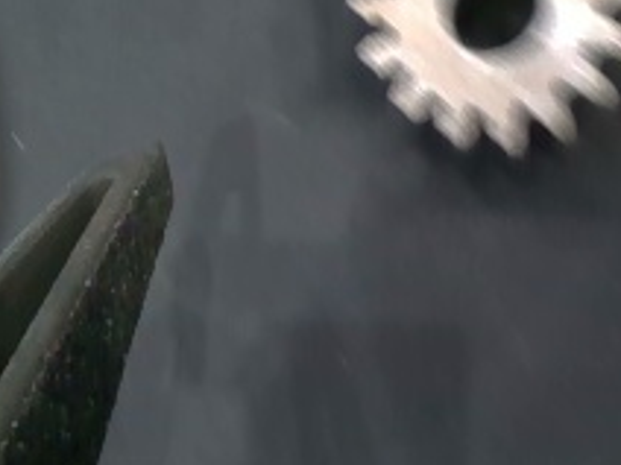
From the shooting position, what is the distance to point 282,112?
0.174 m

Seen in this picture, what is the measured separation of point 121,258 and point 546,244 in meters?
0.088

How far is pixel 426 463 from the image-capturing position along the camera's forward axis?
188mm

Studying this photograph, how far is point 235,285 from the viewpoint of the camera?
0.185 metres

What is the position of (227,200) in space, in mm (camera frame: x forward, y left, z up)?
(181, 15, 6)

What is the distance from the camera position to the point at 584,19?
0.137 meters

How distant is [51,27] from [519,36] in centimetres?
8.4

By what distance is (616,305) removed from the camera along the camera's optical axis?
0.173m

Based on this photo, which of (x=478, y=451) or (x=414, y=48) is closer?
(x=414, y=48)

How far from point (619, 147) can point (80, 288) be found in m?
0.103

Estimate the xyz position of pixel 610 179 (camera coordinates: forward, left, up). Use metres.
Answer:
(0.166, -0.054, 0.010)

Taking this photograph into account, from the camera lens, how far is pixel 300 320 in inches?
7.28

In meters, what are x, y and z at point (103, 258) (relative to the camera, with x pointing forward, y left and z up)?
(0.106, 0.021, -0.003)

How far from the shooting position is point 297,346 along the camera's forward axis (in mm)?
187

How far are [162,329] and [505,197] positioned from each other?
0.233 ft

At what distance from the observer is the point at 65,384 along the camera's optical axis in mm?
95

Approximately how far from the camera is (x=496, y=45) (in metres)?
0.158

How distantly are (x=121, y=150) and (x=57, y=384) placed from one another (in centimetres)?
9.4

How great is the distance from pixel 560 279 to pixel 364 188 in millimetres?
40
